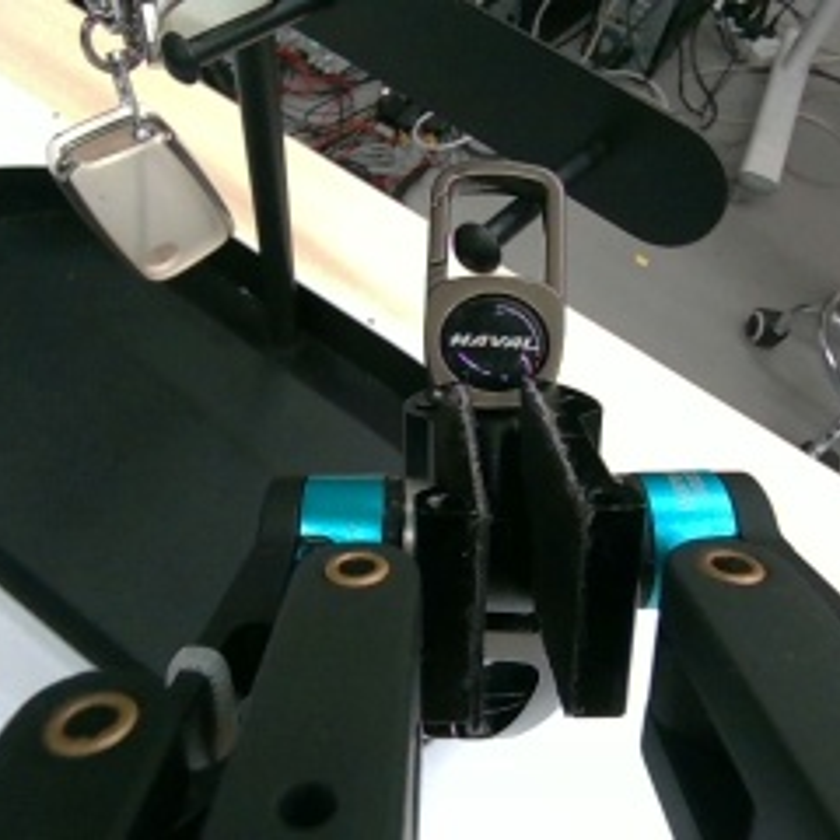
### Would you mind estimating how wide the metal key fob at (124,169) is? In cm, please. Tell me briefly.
Looks like 3.6 cm.

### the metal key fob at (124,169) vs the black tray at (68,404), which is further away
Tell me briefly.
The black tray, it's more distant.

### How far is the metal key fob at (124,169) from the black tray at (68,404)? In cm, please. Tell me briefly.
approx 11.1 cm

